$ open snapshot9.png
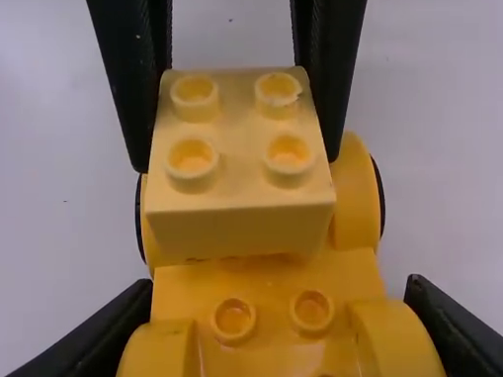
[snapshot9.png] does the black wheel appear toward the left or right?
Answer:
right
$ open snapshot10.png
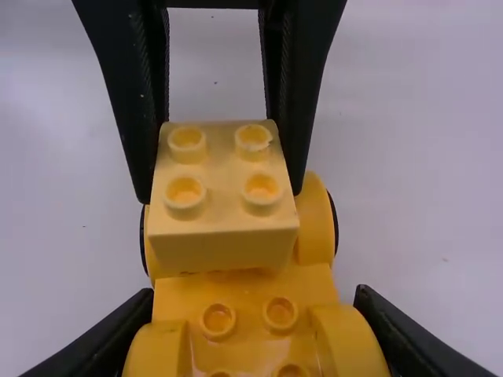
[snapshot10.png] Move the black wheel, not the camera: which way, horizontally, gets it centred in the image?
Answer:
left
